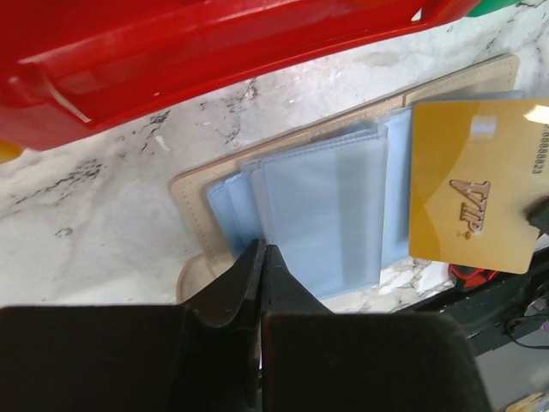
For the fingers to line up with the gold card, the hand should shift 9 cm right.
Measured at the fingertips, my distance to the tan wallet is 13 cm.
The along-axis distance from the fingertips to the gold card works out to 2 cm.
